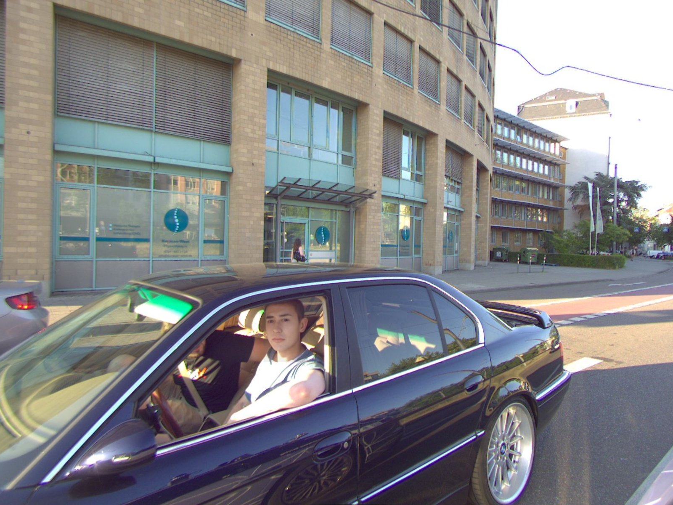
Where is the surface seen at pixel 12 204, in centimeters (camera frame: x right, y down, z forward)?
(-744, -107, 995)

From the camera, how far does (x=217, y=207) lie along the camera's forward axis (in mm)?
13320

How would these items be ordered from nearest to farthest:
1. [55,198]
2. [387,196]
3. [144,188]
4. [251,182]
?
[55,198] < [144,188] < [251,182] < [387,196]

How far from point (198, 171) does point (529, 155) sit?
161 feet

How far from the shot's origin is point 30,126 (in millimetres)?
10056

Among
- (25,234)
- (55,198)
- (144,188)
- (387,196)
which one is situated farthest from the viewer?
(387,196)

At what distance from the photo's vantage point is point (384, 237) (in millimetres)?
18531

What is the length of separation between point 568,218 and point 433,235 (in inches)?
1939

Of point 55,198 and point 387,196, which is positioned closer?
point 55,198

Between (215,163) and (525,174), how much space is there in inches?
1804

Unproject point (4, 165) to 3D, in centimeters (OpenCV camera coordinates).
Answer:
(-748, -190, 975)

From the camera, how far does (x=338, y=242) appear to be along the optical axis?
16655 mm

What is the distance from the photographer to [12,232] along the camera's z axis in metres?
9.95

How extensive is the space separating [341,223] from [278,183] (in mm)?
4101

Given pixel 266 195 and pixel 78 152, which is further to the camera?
pixel 266 195

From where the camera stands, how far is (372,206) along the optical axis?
54.6 ft

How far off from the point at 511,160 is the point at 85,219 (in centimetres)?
5254

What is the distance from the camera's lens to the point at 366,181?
16516mm

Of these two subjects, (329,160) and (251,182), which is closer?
(251,182)

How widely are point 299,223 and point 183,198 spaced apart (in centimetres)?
459

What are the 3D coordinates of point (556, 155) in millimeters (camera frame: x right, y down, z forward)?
(28937, -12225, 53498)

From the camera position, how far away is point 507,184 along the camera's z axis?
4906 cm

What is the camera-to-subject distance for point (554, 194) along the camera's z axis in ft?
185
